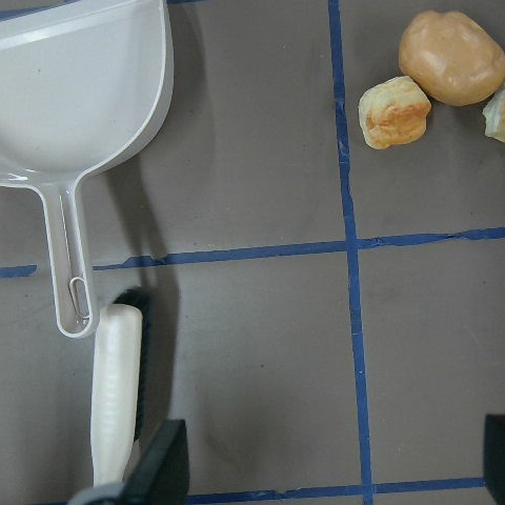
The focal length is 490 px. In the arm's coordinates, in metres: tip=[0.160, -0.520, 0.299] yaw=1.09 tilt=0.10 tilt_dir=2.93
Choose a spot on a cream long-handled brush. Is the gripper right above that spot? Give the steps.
Cream long-handled brush: at (121, 336)
Where the gripper would land: (319, 309)
Offset right in the image ≈ -0.173 m
Offset up in the image ≈ -0.014 m
Image right, in the arm's axes = (cos(yaw), sin(yaw)) = (cos(1.09), sin(1.09)) = (0.462, 0.887)
Image up, in the arm's axes = (-sin(yaw), cos(yaw)) = (-0.887, 0.462)
Move = offset right × image right + offset up × image up = -0.173 × (0.462, 0.887) + (-0.014) × (-0.887, 0.462) = (-0.068, -0.160) m
Target = tip + move = (0.160, -0.520) + (-0.068, -0.160) = (0.092, -0.680) m
Length of the move = √((-0.068)² + (-0.160)²) = 0.174 m
Lined up (within 0.02 m)? 0.174 ≥ 0.02, so no
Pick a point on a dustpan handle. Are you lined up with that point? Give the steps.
Dustpan handle: at (77, 316)
Where the gripper would land: (319, 309)
Offset right in the image ≈ -0.197 m
Offset up in the image ≈ 0.009 m
Image right, in the arm's axes = (cos(yaw), sin(yaw)) = (cos(1.09), sin(1.09)) = (0.462, 0.887)
Image up, in the arm's axes = (-sin(yaw), cos(yaw)) = (-0.887, 0.462)
Move = offset right × image right + offset up × image up = -0.197 × (0.462, 0.887) + 0.009 × (-0.887, 0.462) = (-0.099, -0.171) m
Target = tip + move = (0.160, -0.520) + (-0.099, -0.171) = (0.061, -0.691) m
Length of the move = √((-0.099)² + (-0.171)²) = 0.198 m
Lined up (within 0.02 m)? 0.198 ≥ 0.02, so no
